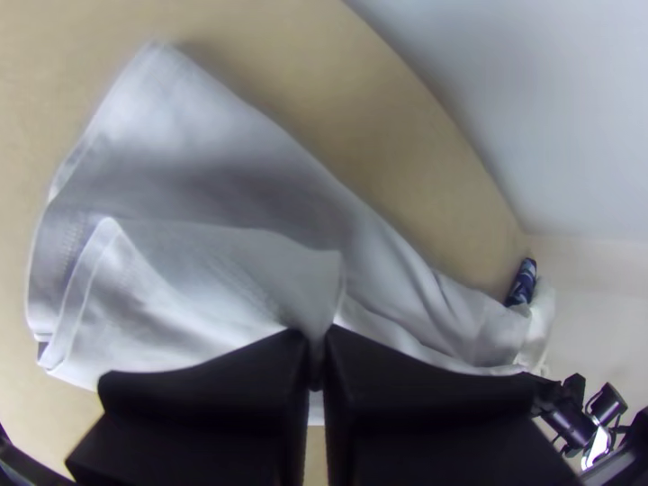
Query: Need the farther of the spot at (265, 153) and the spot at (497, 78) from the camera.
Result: The spot at (497, 78)
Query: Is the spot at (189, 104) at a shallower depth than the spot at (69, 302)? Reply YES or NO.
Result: NO
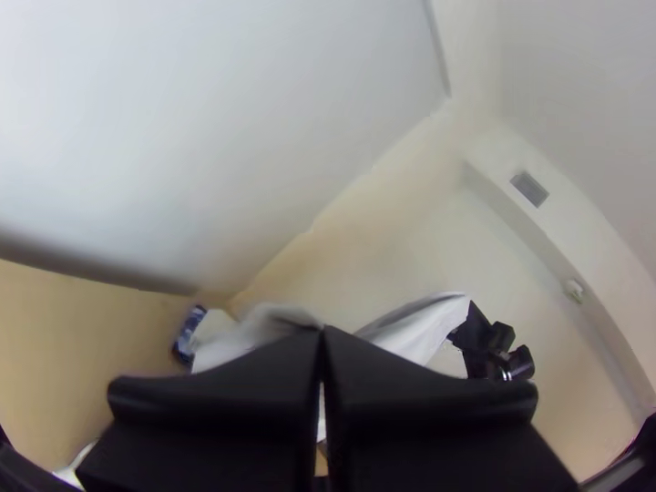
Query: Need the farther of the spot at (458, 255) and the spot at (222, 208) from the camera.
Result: The spot at (458, 255)
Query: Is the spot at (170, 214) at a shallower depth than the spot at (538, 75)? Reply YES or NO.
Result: YES
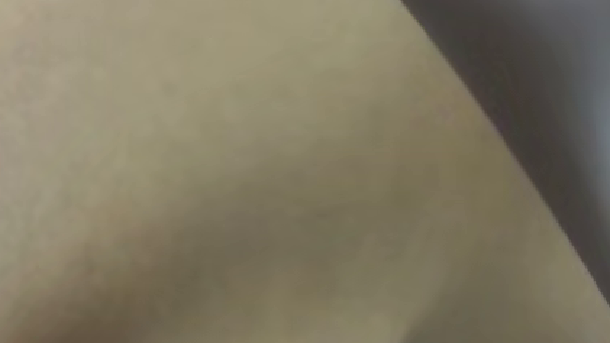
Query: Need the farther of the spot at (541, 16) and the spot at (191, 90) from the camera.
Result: The spot at (541, 16)
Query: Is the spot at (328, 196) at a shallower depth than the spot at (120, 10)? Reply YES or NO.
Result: NO
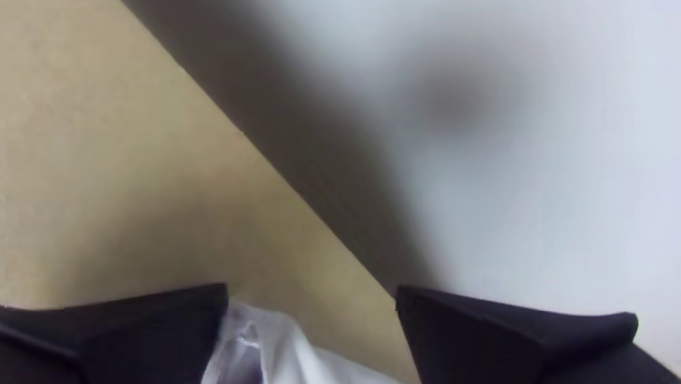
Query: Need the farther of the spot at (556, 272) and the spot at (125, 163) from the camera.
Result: The spot at (556, 272)
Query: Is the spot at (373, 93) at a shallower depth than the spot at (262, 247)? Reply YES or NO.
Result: NO
